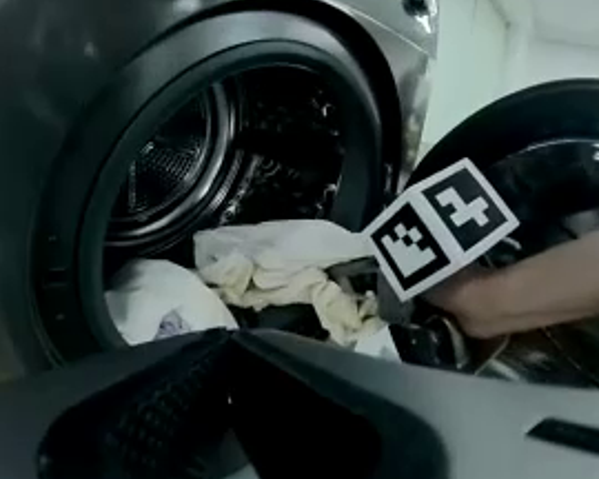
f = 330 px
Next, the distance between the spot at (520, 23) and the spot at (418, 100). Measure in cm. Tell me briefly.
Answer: Roughly 581.2 centimeters in a straight line.
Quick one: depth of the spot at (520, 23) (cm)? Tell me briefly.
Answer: Roughly 419.9 centimeters from the viewpoint.
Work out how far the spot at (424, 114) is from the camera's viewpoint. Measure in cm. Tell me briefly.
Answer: About 48.8 centimeters from the camera.
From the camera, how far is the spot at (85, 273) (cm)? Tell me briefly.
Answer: Looks like 22.3 centimeters.
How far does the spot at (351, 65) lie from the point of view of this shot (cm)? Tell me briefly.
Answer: 32.8 centimeters or so.
